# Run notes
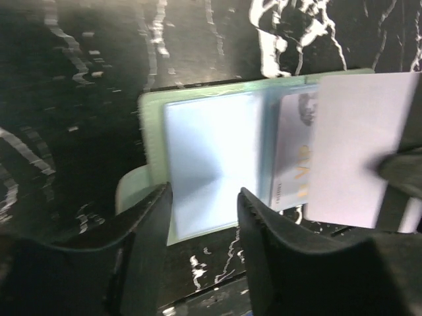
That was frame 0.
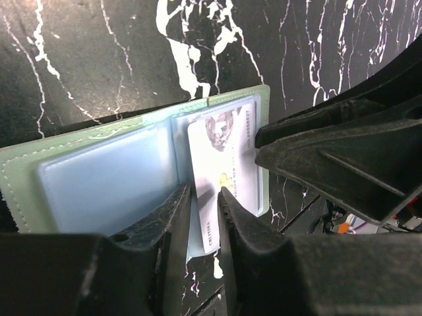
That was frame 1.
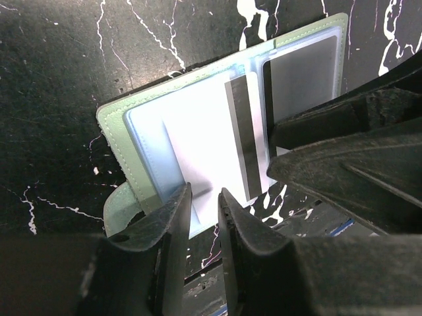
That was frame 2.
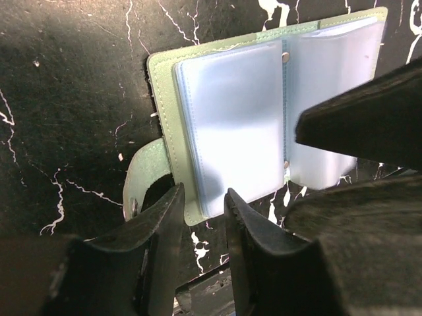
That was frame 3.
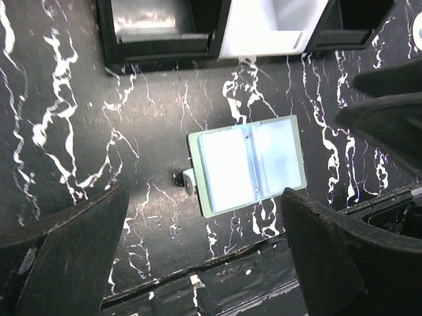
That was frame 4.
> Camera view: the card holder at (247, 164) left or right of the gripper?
right
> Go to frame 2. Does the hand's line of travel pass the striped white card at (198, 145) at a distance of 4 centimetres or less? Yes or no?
yes
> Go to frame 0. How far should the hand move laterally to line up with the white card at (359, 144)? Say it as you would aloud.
right by seven centimetres
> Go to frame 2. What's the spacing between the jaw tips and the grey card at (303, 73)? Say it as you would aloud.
ten centimetres
